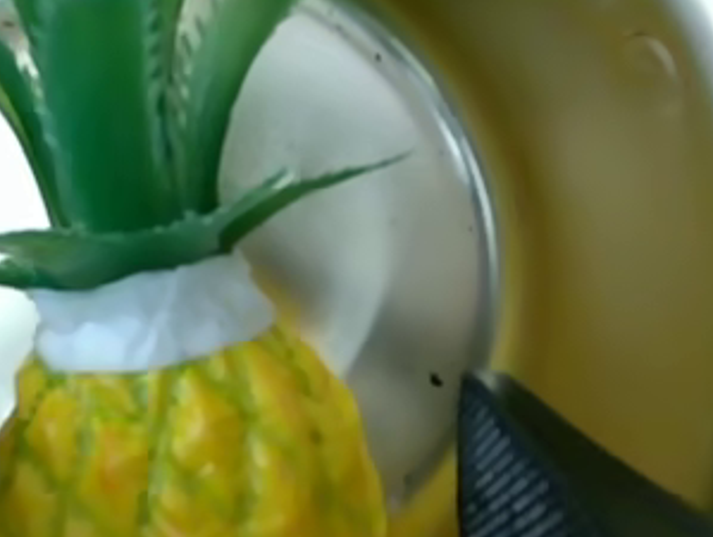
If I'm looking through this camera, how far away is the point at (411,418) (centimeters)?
It's about 18.9 cm away.
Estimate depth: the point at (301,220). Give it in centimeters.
Around 18.4 cm.
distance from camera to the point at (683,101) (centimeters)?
Around 12.5 cm.
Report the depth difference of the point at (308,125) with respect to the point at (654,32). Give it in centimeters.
It's 5.7 cm farther away.
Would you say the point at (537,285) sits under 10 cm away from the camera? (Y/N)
N
